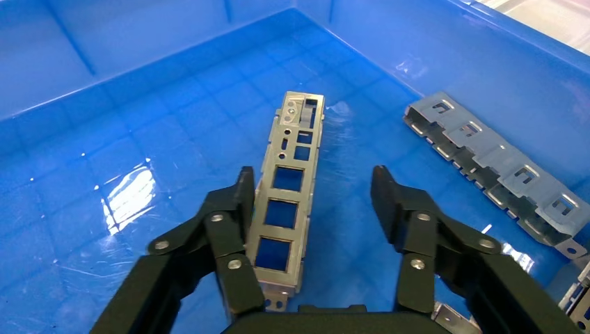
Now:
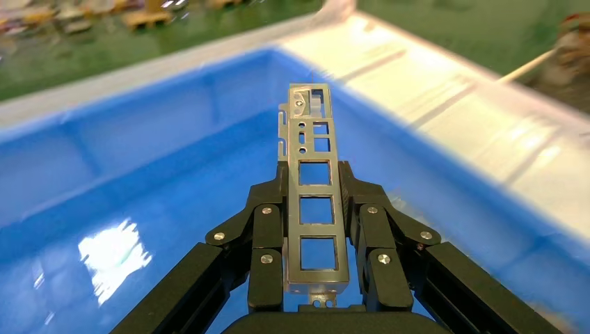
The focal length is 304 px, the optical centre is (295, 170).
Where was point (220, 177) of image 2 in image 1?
[234, 79]
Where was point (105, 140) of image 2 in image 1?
[96, 28]
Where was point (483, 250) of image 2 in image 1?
[566, 149]
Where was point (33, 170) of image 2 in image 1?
[14, 59]
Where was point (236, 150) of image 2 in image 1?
[252, 51]
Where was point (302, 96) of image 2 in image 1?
moved
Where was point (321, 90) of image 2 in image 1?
moved
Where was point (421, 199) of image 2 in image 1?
[482, 92]
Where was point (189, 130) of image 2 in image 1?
[196, 26]
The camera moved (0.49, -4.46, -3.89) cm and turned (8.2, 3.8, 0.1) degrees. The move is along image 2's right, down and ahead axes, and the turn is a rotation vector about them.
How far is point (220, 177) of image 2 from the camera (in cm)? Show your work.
Same point in image 1: (234, 79)
Lens distortion: small
Corrected for the turn = (234, 79) rotated by (-8.2, -3.8, -0.1) degrees = (215, 124)
Parallax in y = 124 - 177 = -53 px
Pixels from centre = 124 - 170 = -46 px
Depth = (focal length * move down - pixels from centre * move ahead) / parallax = (304 * (-4.46) - (-46) * (-3.89)) / (-53) = (-1355.84 - 178.94) / (-53) = -1534.78 / (-53) = 29.0 cm
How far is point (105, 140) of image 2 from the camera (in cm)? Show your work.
Same point in image 1: (96, 28)
Lens distortion: small
Corrected for the turn = (96, 28) rotated by (-8.2, -3.8, -0.1) degrees = (78, 73)
Parallax in y = 73 - 140 = -67 px
Pixels from centre = 73 - 170 = -97 px
Depth = (focal length * move down - pixels from centre * move ahead) / parallax = (304 * (-4.46) - (-97) * (-3.89)) / (-67) = (-1355.84 - 377.33) / (-67) = -1733.17 / (-67) = 25.9 cm
